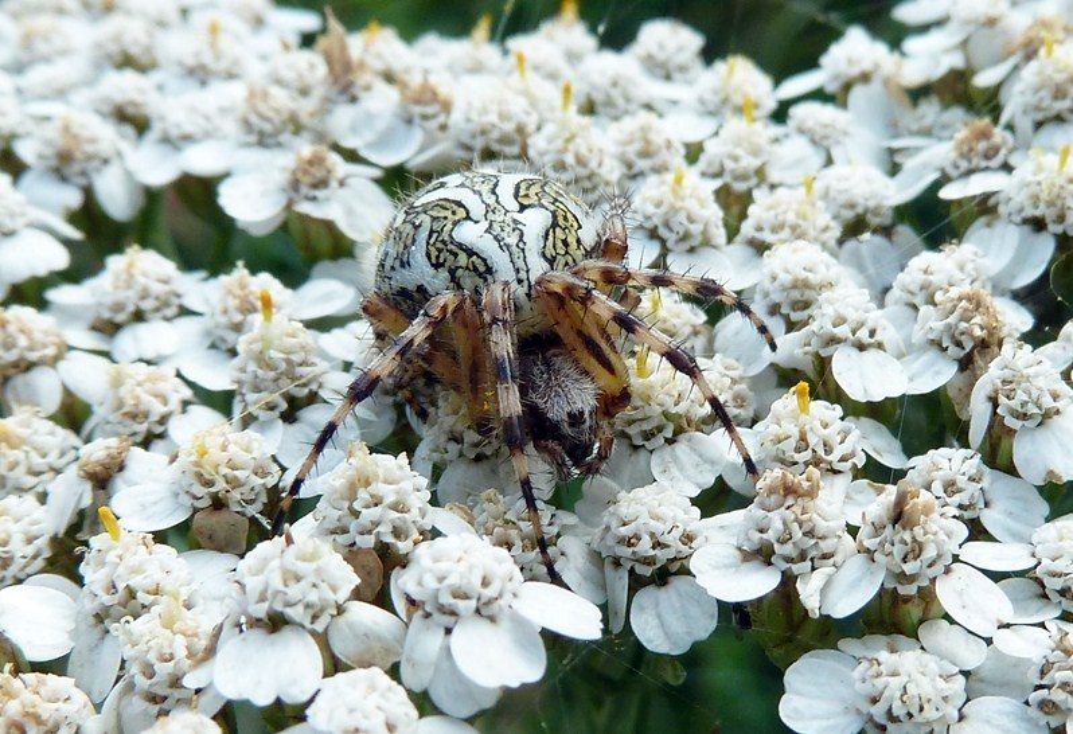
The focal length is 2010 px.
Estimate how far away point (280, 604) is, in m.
0.058
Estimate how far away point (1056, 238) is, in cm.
7.1
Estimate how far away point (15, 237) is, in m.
0.078
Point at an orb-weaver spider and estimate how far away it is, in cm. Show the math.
Position in the image: (519, 320)
Endpoints: (378, 280), (773, 348)
Apparent size = sqrt((773 - 378)^2 + (348 - 280)^2) = 401 px
True size ≈ 1.4 cm
Depth = focal length * true size / apparent size = 2010 * 1.4 / 401 = 7.0 cm
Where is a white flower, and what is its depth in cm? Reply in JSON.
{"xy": [478, 621], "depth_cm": 5.9}
